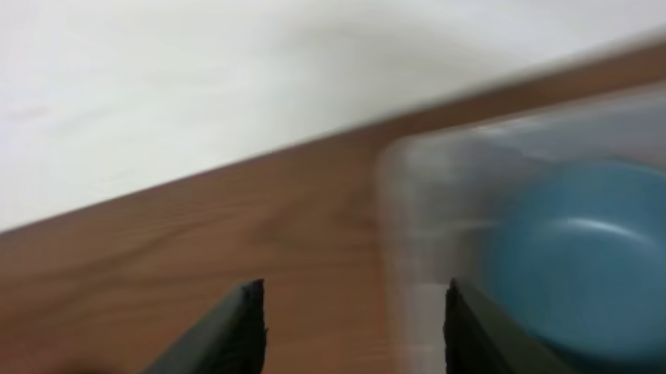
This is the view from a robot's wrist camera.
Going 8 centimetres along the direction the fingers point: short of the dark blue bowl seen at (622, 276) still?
yes
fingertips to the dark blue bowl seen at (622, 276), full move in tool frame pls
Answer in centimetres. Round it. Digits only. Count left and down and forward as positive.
(-20, 16, 18)
